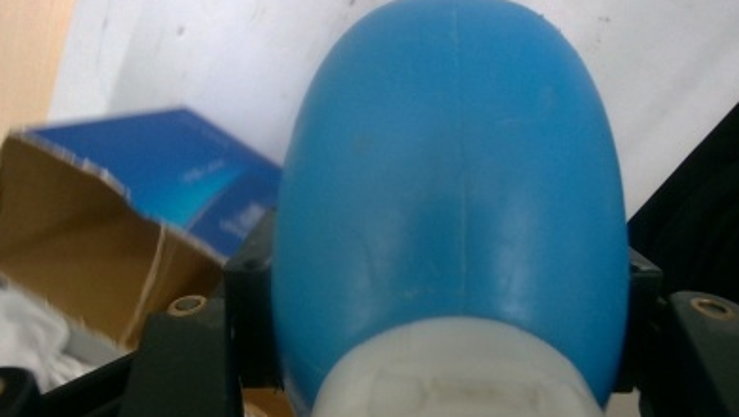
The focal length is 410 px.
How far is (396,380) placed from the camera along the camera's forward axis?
2.03 inches

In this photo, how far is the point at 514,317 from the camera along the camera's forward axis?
0.198ft

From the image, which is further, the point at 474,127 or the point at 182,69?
the point at 182,69

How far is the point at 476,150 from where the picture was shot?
0.218ft

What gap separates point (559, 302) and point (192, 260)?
0.294 meters

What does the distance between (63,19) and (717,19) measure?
52.8 centimetres

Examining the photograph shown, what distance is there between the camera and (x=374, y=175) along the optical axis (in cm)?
6.8

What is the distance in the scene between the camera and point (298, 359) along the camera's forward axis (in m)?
0.071

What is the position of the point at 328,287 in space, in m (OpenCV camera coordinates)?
(-0.007, 0.013, 0.067)

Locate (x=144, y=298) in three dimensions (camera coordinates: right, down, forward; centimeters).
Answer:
(-14.5, 5.8, 26.9)

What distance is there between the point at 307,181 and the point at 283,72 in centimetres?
30.7

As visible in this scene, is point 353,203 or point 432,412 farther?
point 353,203

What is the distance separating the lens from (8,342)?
0.464 meters

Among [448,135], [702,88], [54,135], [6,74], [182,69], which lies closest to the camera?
[448,135]

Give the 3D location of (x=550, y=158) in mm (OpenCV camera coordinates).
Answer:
(30, -8, 67)

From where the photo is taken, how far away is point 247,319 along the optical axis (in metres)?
0.080

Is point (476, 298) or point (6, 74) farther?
point (6, 74)

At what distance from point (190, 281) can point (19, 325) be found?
0.297 metres

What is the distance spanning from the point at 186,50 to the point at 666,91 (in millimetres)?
395

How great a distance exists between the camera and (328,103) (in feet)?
0.257

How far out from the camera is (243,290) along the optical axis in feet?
0.261

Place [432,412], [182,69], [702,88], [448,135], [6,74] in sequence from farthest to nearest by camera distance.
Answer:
[6,74] > [182,69] > [702,88] > [448,135] > [432,412]

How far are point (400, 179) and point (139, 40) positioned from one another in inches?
15.30
